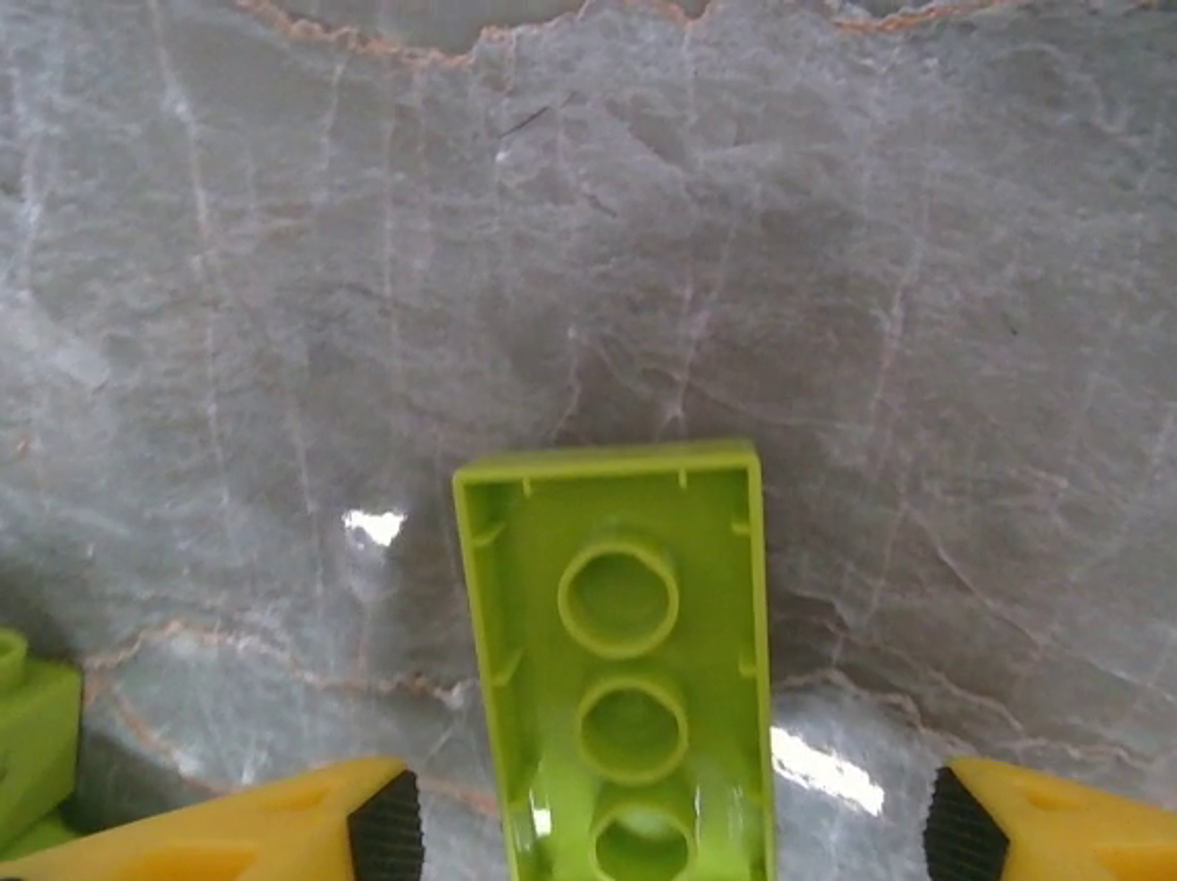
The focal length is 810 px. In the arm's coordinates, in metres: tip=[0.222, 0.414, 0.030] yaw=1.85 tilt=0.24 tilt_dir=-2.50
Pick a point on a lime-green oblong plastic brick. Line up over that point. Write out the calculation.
Lime-green oblong plastic brick: pixel (631, 724)
Where the gripper would land: (674, 788)
Error right in the picture: about -0.005 m
Error up in the picture: about 0.008 m
Picture right, in the arm's axes = (cos(yaw), sin(yaw)) = (cos(1.85), sin(1.85)) = (-0.276, 0.961)
Picture up, in the arm's axes = (-sin(yaw), cos(yaw)) = (-0.961, -0.276)
Move = error right * picture right + error up * picture up = -0.005 * (-0.276, 0.961) + 0.008 * (-0.961, -0.276) = (-0.006, -0.007) m
Target = tip + move = (0.222, 0.414) + (-0.006, -0.007) = (0.216, 0.407) m
Distance to move = sqrt((-0.006)^2 + (-0.007)^2) = 0.009 m
Lined up before moving (within 0.02 m)? 0.009 < 0.02, so yes
